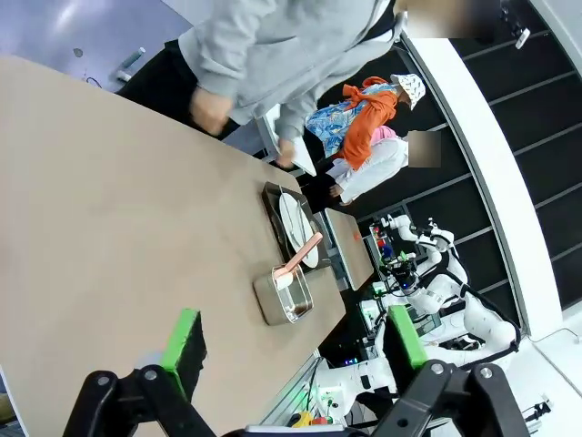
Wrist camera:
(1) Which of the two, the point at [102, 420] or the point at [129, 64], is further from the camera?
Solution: the point at [129, 64]
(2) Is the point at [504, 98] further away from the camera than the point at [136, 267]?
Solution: yes
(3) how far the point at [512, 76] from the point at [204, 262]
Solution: 428cm
